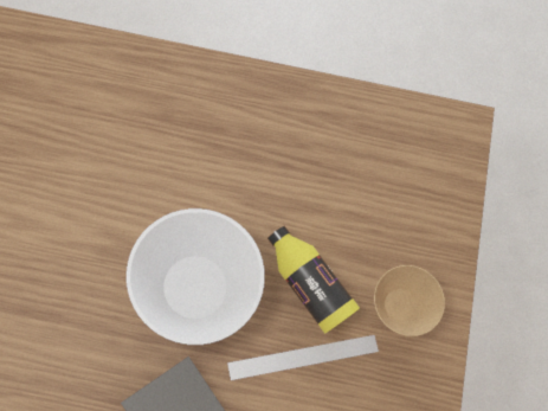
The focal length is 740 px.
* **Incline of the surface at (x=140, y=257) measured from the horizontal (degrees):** 67
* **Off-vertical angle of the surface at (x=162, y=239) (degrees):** 24
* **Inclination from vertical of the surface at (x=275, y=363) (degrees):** 90
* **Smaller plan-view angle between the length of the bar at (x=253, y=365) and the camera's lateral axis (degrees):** 12
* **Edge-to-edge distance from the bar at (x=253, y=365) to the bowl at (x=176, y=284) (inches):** 2.3
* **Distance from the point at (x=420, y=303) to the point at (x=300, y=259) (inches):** 7.3
